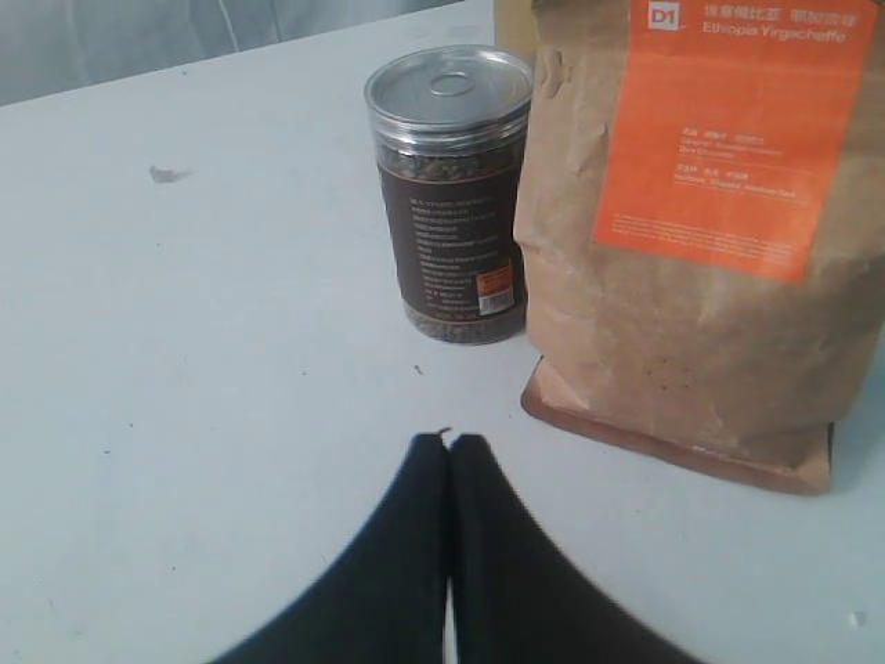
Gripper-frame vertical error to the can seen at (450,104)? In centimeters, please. up by 5.0 cm
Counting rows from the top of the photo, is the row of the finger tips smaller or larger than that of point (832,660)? smaller
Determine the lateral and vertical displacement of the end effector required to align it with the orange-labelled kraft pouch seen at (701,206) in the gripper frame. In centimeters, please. right by 7.9 cm and up by 2.5 cm
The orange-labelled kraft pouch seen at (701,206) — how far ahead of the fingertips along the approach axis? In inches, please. 4.3 in
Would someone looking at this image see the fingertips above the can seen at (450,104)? no
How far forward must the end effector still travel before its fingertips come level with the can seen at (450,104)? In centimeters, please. 18.2 cm
